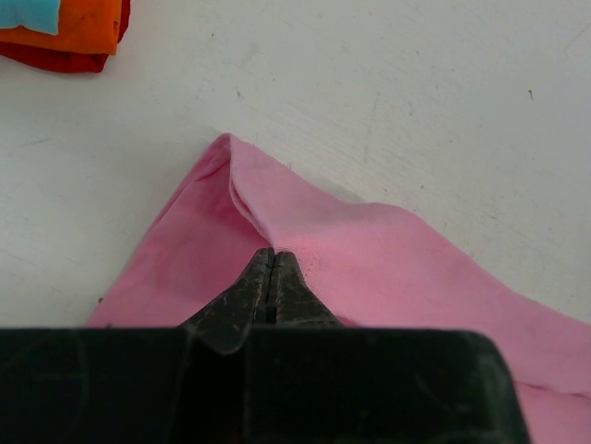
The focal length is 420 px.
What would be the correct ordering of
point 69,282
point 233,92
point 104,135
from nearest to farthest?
point 69,282
point 104,135
point 233,92

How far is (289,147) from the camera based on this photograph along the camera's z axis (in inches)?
12.12

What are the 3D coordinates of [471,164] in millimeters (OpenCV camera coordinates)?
(152, -49, 357)

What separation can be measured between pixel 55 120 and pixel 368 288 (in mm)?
235

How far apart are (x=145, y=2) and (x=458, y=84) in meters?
0.266

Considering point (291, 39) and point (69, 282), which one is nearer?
point (69, 282)

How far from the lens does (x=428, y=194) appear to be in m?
0.338

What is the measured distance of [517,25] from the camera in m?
0.405

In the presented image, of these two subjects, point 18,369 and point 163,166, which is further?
point 163,166

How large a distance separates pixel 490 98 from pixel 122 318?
13.97 inches

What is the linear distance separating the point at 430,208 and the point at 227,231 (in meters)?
0.167

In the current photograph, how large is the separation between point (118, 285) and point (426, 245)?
0.221 meters

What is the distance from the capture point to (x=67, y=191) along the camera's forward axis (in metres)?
0.256

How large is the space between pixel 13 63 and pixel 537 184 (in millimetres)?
422

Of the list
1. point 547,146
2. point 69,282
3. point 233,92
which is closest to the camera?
point 69,282

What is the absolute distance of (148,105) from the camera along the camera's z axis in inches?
11.07

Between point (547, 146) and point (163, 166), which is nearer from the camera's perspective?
point (163, 166)

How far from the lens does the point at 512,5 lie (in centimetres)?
40.8

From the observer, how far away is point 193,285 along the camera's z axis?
0.265 m

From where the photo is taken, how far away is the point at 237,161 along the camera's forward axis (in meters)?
0.281

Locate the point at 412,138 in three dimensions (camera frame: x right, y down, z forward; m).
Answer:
(0.097, -0.069, 0.343)

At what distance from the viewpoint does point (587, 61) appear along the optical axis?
42.7cm

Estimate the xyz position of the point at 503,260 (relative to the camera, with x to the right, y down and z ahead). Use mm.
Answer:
(175, 32, 349)
